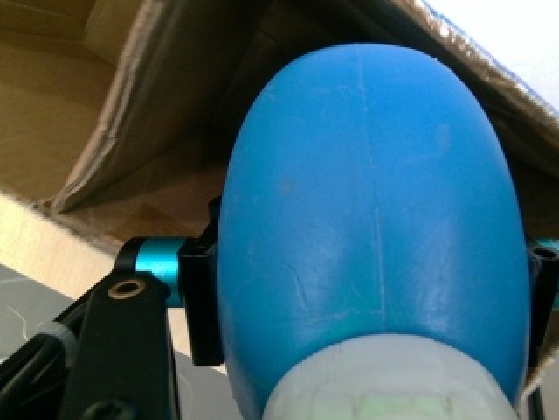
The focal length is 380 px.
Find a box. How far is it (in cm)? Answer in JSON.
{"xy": [107, 112], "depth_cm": 9.3}
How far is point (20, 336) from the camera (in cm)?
115.8
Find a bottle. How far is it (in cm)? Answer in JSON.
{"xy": [369, 217], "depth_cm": 6.8}
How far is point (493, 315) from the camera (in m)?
0.066
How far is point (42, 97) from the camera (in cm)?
15.6
